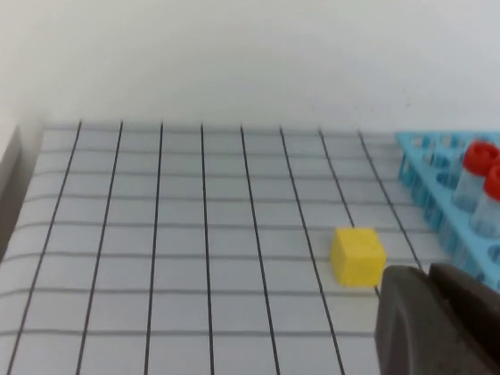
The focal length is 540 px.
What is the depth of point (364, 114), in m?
0.73
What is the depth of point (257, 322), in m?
0.47
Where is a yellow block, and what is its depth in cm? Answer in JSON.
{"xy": [358, 256], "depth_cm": 49.2}
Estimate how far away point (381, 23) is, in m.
0.66
